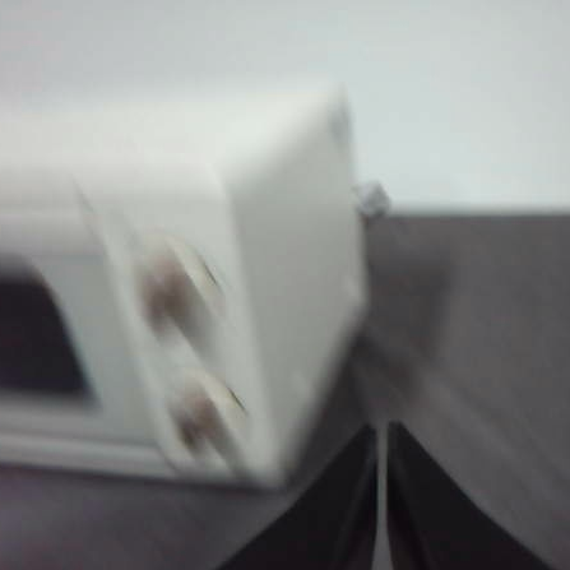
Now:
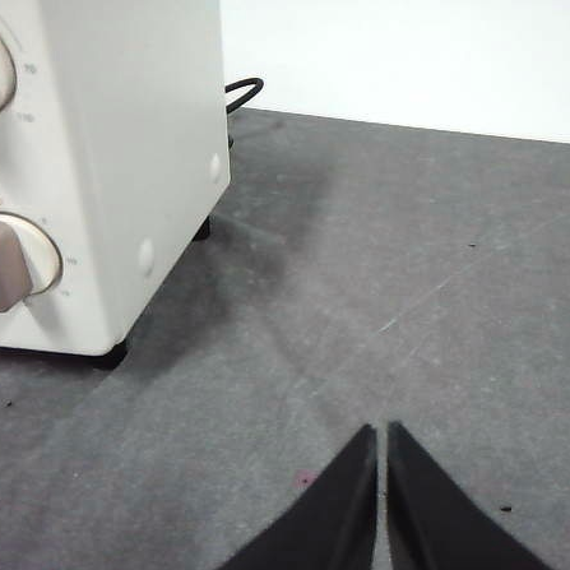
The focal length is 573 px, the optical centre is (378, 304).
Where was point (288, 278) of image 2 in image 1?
[422, 388]
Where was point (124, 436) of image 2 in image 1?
hidden
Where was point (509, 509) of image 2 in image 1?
out of view
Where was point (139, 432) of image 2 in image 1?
hidden
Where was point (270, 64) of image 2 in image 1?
[393, 177]
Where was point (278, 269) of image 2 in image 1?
[412, 379]
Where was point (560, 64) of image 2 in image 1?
out of view
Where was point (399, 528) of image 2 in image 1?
on the gripper
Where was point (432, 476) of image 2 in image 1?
on the gripper
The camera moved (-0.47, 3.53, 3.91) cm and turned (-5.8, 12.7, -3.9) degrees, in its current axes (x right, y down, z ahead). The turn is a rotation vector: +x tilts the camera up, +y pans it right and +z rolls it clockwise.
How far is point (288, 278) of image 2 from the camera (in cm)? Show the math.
In image 1: (422, 388)
Lens distortion: small
Without the rotation = (422, 388) rotated by (5.8, -12.7, 3.9) degrees = (291, 328)
Shift in y = 328 - 278 = 50 px
Pixels from centre = 328 - 304 = 24 px
Depth = (focal length * move down - pixels from centre * move ahead) / shift = (573 * 3.53 - 24 * 3.91) / 50 = (2022.69 - 93.84) / 50 = 1928.85 / 50 = 38.6 cm
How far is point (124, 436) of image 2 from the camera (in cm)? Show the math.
In image 1: hidden, so can't triangulate
Estimated depth ~ 26.3 cm
